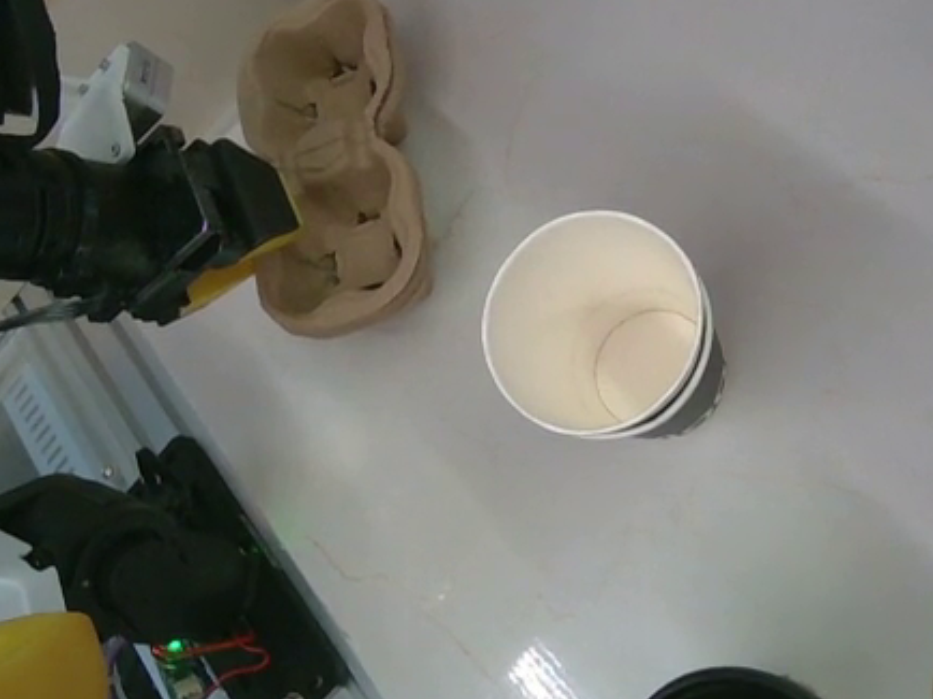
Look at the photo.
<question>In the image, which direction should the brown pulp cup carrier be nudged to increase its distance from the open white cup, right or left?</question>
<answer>left</answer>
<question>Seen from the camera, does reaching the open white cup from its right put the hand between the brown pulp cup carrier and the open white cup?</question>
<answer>no</answer>
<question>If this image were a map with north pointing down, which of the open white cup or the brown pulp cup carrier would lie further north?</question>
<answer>the open white cup</answer>
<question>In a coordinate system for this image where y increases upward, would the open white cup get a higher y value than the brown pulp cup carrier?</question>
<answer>no</answer>
